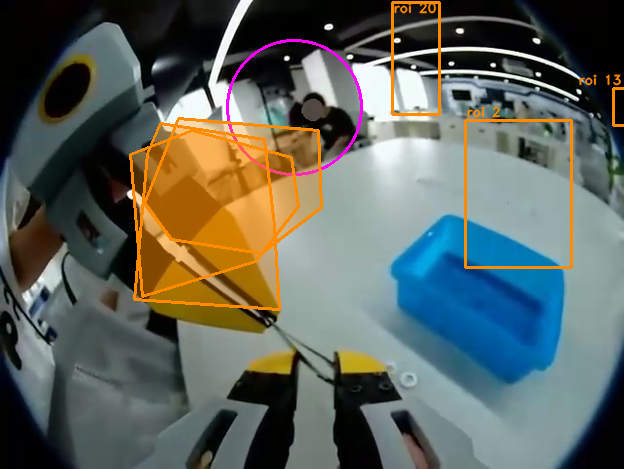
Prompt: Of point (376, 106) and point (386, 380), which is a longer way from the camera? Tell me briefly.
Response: Point (376, 106) is the farther one.

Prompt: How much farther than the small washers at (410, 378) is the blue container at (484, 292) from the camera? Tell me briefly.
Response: Estimated 32 millimeters.

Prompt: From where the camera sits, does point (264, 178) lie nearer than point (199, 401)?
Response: No.

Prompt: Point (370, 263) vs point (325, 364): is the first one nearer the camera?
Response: No.

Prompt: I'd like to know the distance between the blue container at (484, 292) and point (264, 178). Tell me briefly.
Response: Looks like 2599 millimeters.

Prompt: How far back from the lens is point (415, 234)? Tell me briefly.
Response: Maybe 280 millimeters.

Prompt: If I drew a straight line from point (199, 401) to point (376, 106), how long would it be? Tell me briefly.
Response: Somewhere around 5224 millimeters.

